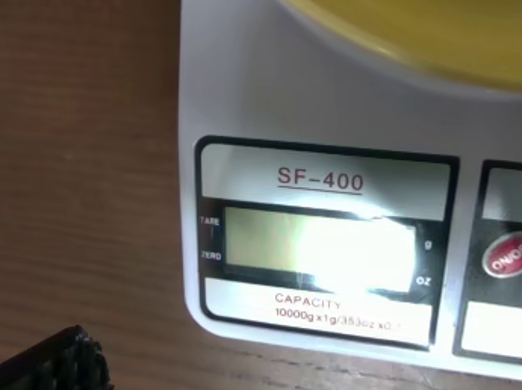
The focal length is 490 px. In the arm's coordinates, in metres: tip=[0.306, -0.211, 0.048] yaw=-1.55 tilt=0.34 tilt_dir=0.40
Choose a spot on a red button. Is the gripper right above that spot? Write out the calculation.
Red button: at (515, 251)
Spot straight below the gripper: (337, 288)
Gap right in the picture: about 0.045 m
Gap up in the picture: about 0.013 m
Picture right, in the arm's axes = (cos(yaw), sin(yaw)) = (cos(-1.55), sin(-1.55)) = (0.021, -1.000)
Picture up, in the arm's axes = (-sin(yaw), cos(yaw)) = (1.000, 0.021)
Move = gap right * picture right + gap up * picture up = 0.045 * (0.021, -1.000) + 0.013 * (1.000, 0.021) = (0.014, -0.045) m
New position = tip + move = (0.306, -0.211) + (0.014, -0.045) = (0.320, -0.256) m
Length of the move = sqrt(0.014^2 + (-0.045)^2) = 0.047 m
Lined up (within 0.02 m)? 0.047 >= 0.02, so no
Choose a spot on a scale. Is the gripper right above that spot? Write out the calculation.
Scale: at (413, 216)
Spot straight below the gripper: (337, 288)
Gap right in the picture: about 0.019 m
Gap up in the picture: about 0.022 m
Picture right, in the arm's axes = (cos(yaw), sin(yaw)) = (cos(-1.55), sin(-1.55)) = (0.021, -1.000)
Picture up, in the arm's axes = (-sin(yaw), cos(yaw)) = (1.000, 0.021)
Move = gap right * picture right + gap up * picture up = 0.019 * (0.021, -1.000) + 0.022 * (1.000, 0.021) = (0.022, -0.019) m
New position = tip + move = (0.306, -0.211) + (0.022, -0.019) = (0.328, -0.230) m
Length of the move = sqrt(0.022^2 + (-0.019)^2) = 0.029 m
Lined up (within 0.02 m)? 0.029 >= 0.02, so no
